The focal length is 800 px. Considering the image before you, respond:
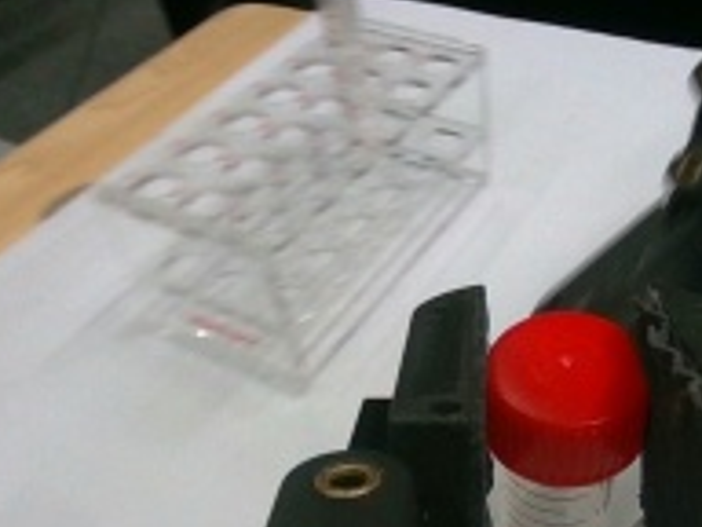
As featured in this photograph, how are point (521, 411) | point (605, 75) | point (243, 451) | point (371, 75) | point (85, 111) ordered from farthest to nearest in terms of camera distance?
point (85, 111)
point (605, 75)
point (371, 75)
point (243, 451)
point (521, 411)

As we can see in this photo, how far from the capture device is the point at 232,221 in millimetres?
285

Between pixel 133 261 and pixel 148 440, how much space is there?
11.0 centimetres

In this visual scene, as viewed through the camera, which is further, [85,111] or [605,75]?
[85,111]

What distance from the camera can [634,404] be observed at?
81 mm

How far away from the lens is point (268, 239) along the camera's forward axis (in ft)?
0.904

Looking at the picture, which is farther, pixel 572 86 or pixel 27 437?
pixel 572 86

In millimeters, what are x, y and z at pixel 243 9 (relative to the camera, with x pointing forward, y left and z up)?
(639, 77, 190)

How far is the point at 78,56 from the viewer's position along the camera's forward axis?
2.017m

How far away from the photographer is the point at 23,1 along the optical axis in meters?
2.304

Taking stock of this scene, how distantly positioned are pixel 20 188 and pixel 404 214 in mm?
235

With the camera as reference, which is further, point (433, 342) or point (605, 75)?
point (605, 75)

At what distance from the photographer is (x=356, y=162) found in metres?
0.307

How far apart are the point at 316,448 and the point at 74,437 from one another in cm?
9.4

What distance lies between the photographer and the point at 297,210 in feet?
0.947

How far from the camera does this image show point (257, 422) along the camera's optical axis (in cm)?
30.9

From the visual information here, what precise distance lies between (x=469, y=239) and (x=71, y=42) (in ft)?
6.294

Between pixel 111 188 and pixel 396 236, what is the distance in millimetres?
127

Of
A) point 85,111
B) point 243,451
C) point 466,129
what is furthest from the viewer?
point 85,111

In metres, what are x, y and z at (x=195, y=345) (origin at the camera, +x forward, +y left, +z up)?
(0.345, 0.063, -0.035)

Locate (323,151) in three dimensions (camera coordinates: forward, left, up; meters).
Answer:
(0.315, 0.009, 0.042)

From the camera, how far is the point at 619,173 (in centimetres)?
39.0
